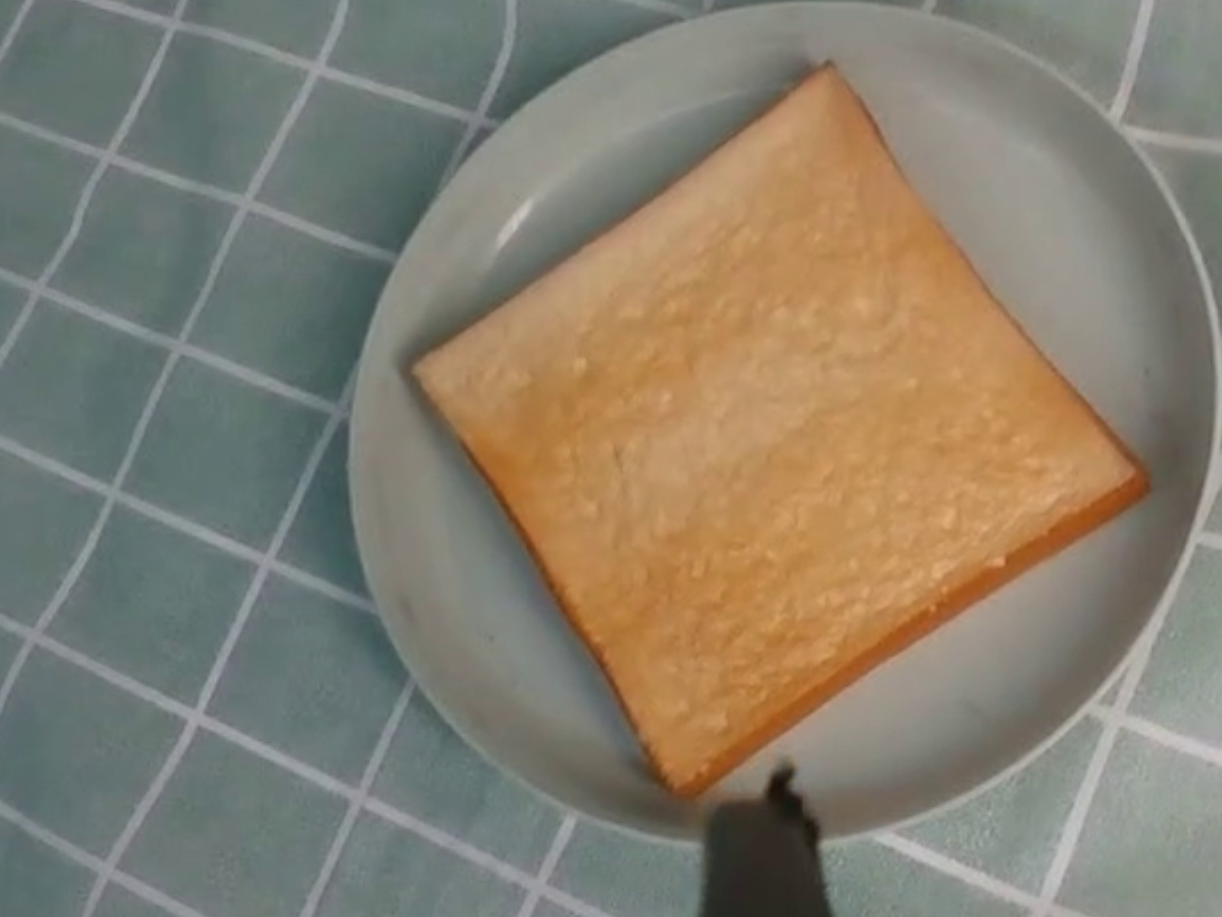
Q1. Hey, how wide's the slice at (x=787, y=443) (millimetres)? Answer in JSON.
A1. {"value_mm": 109}

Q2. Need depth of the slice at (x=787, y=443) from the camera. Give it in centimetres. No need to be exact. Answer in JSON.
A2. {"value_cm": 42}

